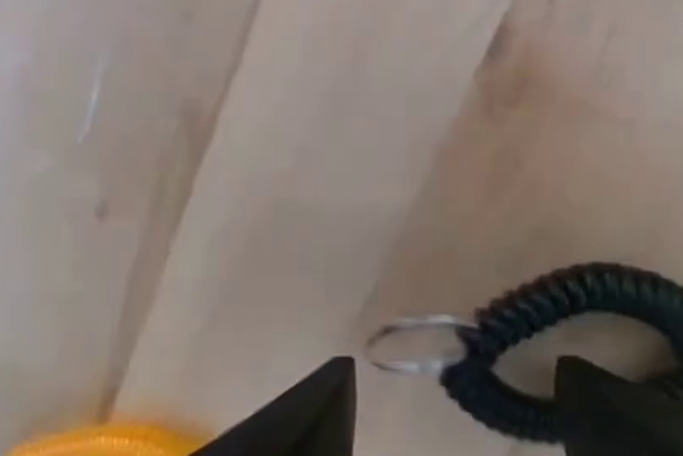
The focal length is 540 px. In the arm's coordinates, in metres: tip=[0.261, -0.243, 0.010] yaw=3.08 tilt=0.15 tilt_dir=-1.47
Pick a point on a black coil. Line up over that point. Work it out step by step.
Black coil: at (630, 292)
Where the gripper would land: (455, 356)
Error right in the image ~ 0.039 m
Error up in the image ~ 0.015 m
Image right, in the arm's axes = (cos(yaw), sin(yaw)) = (cos(3.08), sin(3.08)) = (-0.998, 0.062)
Image up, in the arm's axes = (-sin(yaw), cos(yaw)) = (-0.062, -0.998)
Move = error right * image right + error up * image up = 0.039 * (-0.998, 0.062) + 0.015 * (-0.062, -0.998) = (-0.040, -0.013) m
Target = tip + move = (0.261, -0.243) + (-0.040, -0.013) = (0.221, -0.256) m
Length of the move = sqrt((-0.040)**2 + (-0.013)**2) = 0.042 m
Already lined up (within 0.02 m)? 0.042 >= 0.02, so no
